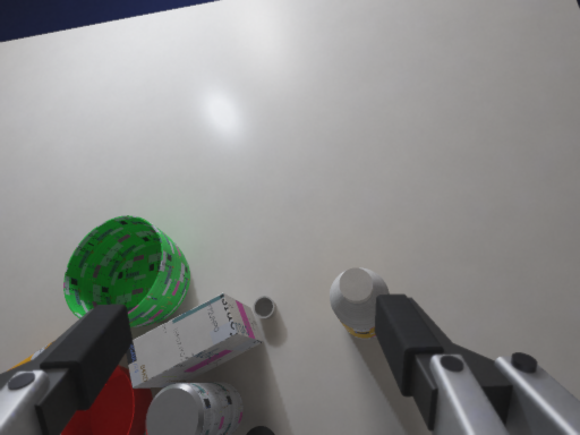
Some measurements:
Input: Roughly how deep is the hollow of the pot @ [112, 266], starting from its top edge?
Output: 9 centimetres.
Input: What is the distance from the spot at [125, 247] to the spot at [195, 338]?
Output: 25 centimetres.
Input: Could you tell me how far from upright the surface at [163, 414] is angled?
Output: 90°.
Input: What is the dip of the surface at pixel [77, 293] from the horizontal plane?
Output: 89°.
